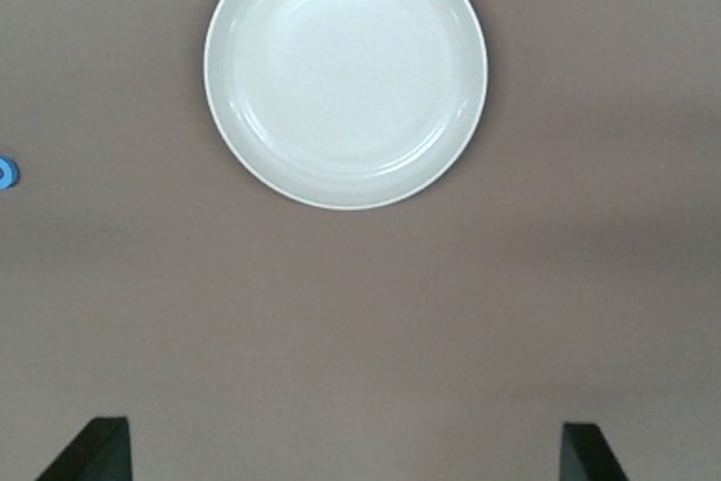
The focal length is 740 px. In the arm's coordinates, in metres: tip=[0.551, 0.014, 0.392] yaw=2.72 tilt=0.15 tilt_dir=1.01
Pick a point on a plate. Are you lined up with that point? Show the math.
Plate: at (347, 59)
Where the gripper would land: (390, 111)
Gap right in the picture ≈ -0.032 m
Gap up in the picture ≈ 0.038 m
Picture right, in the arm's axes = (cos(yaw), sin(yaw)) = (cos(2.72), sin(2.72)) = (-0.912, 0.409)
Picture up, in the arm's axes = (-sin(yaw), cos(yaw)) = (-0.409, -0.912)
Move = gap right * picture right + gap up * picture up = -0.032 * (-0.912, 0.409) + 0.038 * (-0.409, -0.912) = (0.014, -0.048) m
Goal = tip + move = (0.551, 0.014) + (0.014, -0.048) = (0.565, -0.034) m
Distance to move = sqrt(0.014^2 + (-0.048)^2) = 0.050 m
Lined up (within 0.02 m)? 0.050 >= 0.02, so no
